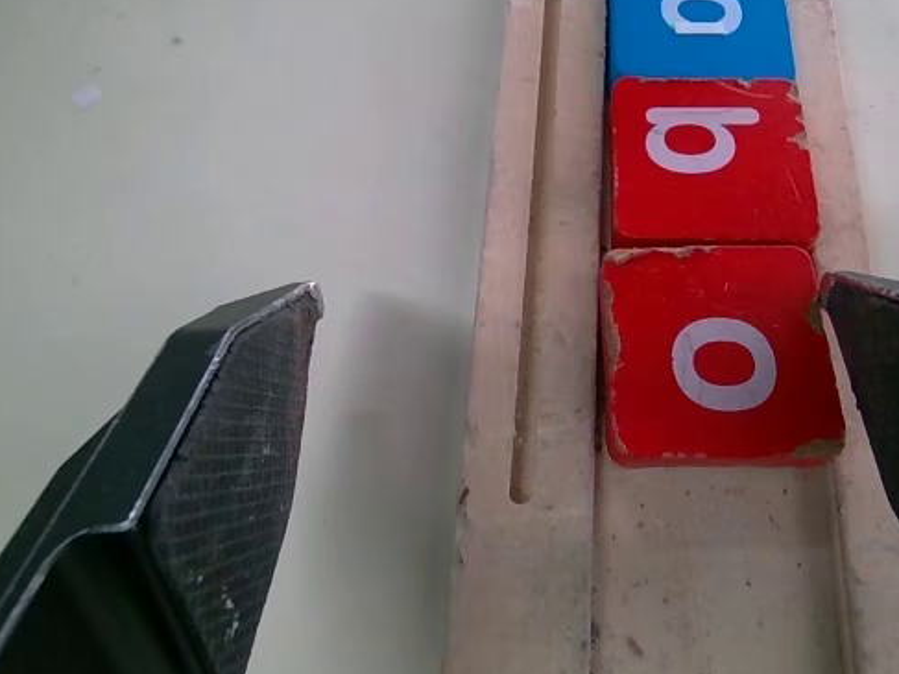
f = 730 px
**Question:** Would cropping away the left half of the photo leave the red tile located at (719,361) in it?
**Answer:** Yes

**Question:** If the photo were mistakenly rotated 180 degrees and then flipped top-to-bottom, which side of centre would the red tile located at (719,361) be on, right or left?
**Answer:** Left

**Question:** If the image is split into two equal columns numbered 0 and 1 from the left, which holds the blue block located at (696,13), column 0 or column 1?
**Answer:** Column 1

